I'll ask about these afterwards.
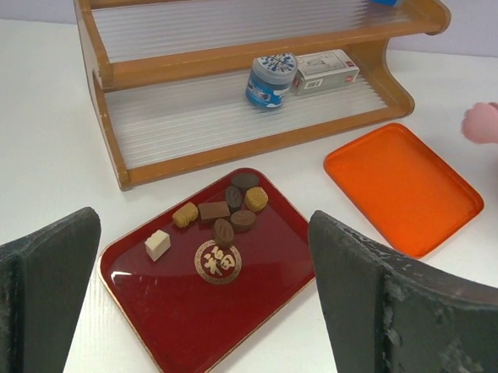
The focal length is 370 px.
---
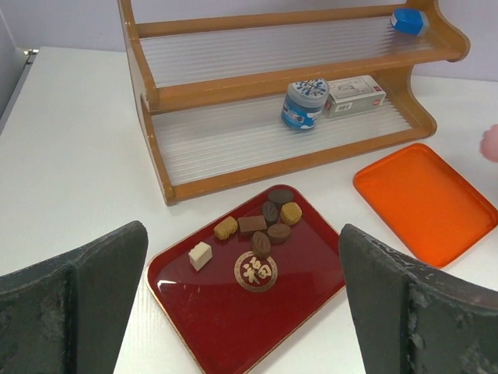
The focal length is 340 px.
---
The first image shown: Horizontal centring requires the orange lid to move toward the left.
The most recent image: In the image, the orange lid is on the right.
